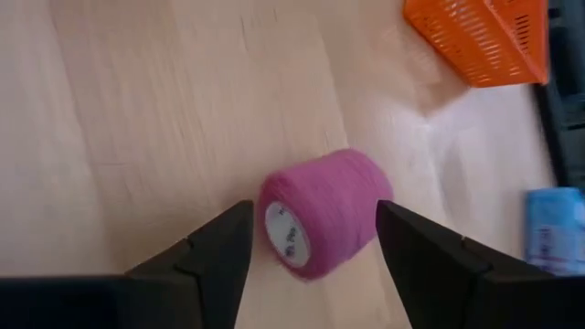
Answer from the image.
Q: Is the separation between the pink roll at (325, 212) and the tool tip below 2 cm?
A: Yes
